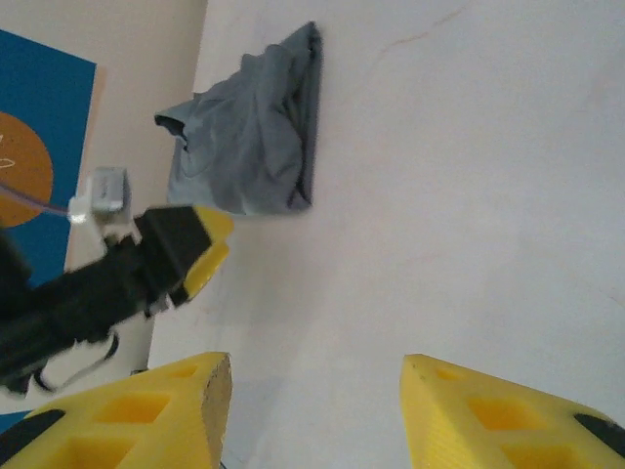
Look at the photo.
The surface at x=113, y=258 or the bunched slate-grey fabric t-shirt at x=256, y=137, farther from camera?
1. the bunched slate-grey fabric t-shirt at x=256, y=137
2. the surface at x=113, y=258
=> 1
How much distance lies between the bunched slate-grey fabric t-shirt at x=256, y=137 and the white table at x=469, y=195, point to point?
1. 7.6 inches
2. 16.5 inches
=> 1
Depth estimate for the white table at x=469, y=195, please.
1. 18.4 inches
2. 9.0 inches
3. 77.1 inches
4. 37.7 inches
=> 2
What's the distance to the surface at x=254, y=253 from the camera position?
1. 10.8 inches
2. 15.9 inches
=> 2
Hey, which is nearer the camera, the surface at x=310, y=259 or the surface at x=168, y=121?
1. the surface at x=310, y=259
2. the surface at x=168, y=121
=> 1
